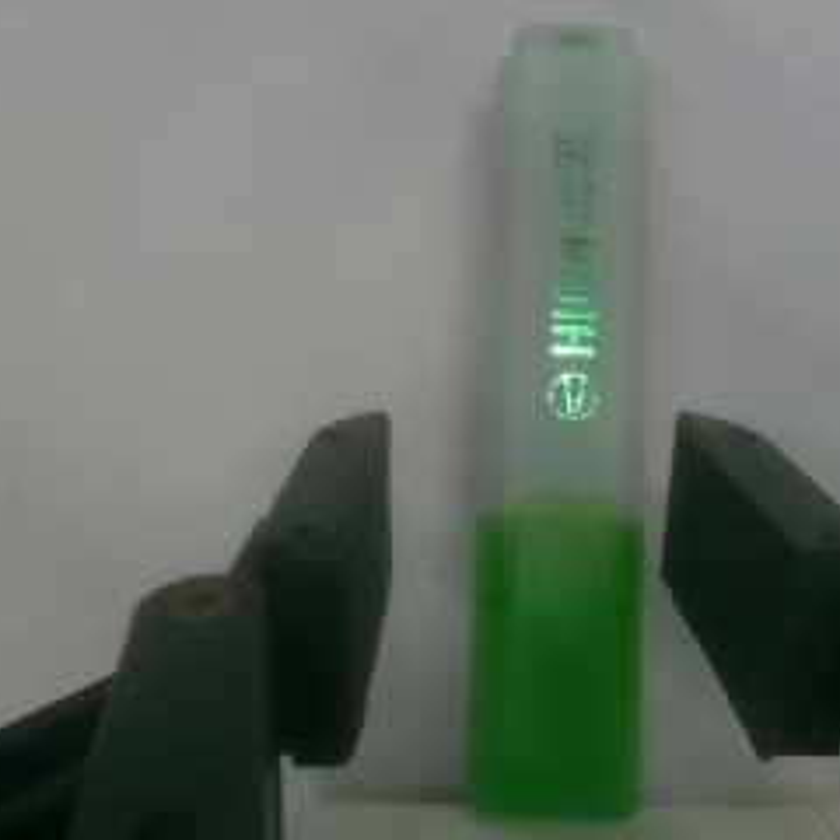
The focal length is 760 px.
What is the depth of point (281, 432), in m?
0.126
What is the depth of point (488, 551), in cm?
10.9
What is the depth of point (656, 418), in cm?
12.6
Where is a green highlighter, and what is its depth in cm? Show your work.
Pixel: (558, 579)
Endpoints: (490, 420), (637, 423)
Size in the image = sqrt((637 - 490)^2 + (423 - 420)^2) = 147 px
Physical size ≈ 2.2 cm
Depth = focal length * physical size / size in the image = 760 * 2.2 / 147 = 11.4 cm
